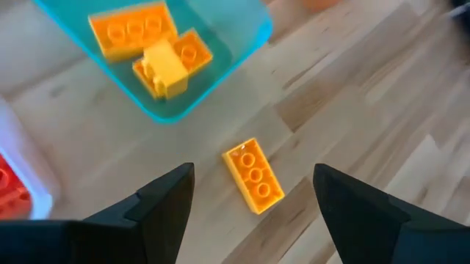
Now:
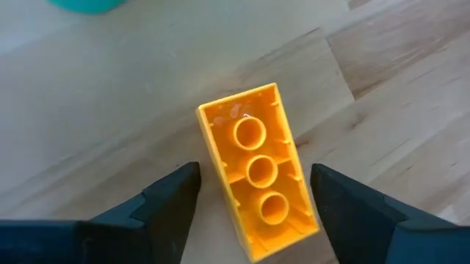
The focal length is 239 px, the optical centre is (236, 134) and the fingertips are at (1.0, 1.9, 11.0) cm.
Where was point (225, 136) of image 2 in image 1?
[238, 163]
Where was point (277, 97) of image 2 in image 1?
[256, 143]
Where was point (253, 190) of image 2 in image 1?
[253, 184]
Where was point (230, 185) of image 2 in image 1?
[244, 183]
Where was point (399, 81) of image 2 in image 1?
[314, 118]
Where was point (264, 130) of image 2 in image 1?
[254, 157]
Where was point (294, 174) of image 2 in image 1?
[269, 174]
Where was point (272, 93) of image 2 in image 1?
[253, 142]
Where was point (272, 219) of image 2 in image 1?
[263, 195]
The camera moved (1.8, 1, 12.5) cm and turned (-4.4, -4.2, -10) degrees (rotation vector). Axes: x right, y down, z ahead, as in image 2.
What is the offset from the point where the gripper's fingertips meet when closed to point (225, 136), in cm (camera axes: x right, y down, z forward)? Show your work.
In image 1: (238, 163)
Lens distortion: small
Corrected for the turn = (238, 163) rotated by (4.4, 4.2, 10) degrees = (252, 146)
Disparity in x = 252 − 225 = 27 px
Pixels from centre = 252 − 236 = 16 px
Depth = (focal length × move right − pixels from centre × move ahead) ÷ disparity = (239 × 1.8 − 16 × 12.5) ÷ 27 = (430.2 − 200) ÷ 27 = 230.2 ÷ 27 = 8.5 cm
Right of the camera = (x − centre x) × depth ÷ focal length = (225 − 236) × 8.5 ÷ 239 = -0.4 cm
Down from the camera = (y − centre y) × depth ÷ focal length = (136 − 134) × 8.5 ÷ 239 = 0.1 cm
Offset = (right, down, depth) − fingertips = (-0.4, 0.1, 8.5) − (1.0, 1.9, 11.0) = (-1.4, -1.8, -2.5) cm
If I closed now, would that point be between the fingertips? no
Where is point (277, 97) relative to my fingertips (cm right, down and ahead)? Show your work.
In image 1: (256, 143)
Lens distortion: small
Corrected for the turn = (256, 143) rotated by (4.4, 4.2, 10) degrees = (273, 130)
Disparity in y = 130 − 97 = 33 px
Pixels from centre = 130 − 134 = -4 px
Depth = (focal length × move down − pixels from centre × move ahead) ÷ disparity = (239 × 1 − (-4) × 12.5) ÷ 33 = (239 − (-50)) ÷ 33 = 289 ÷ 33 = 8.8 cm
Right of the camera = (x − centre x) × depth ÷ focal length = (277 − 236) × 8.8 ÷ 239 = 1.5 cm
Down from the camera = (y − centre y) × depth ÷ focal length = (97 − 134) × 8.8 ÷ 239 = -1.4 cm
Offset = (right, down, depth) − fingertips = (1.5, -1.4, 8.8) − (1.0, 1.9, 11.0) = (0.5, -3.3, -2.2) cm
If I closed now, would that point be between the fingertips? no
